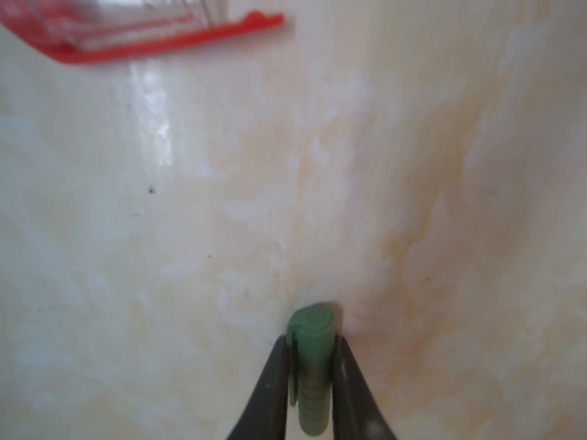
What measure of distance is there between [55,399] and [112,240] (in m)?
0.087

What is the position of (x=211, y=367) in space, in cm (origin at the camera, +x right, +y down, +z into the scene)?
(-3.3, 5.6, 10.5)

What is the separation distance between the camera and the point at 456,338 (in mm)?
97

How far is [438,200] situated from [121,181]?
88mm

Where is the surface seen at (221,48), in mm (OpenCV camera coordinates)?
(-16, -35, 54)

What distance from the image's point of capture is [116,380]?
109 mm

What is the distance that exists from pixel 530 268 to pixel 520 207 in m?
0.026

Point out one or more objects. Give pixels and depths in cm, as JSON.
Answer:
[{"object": "green cap", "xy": [311, 321], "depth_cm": 8.5}]

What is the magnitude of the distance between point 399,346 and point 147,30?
0.399ft

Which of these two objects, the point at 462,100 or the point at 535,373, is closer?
the point at 462,100

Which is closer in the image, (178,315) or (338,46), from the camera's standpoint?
(338,46)

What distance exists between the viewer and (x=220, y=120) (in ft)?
0.200

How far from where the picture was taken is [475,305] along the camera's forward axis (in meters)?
0.089

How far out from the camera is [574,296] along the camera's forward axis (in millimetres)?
87

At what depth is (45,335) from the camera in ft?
0.316

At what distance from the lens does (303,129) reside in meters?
0.061

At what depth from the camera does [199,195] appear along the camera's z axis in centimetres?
7.0
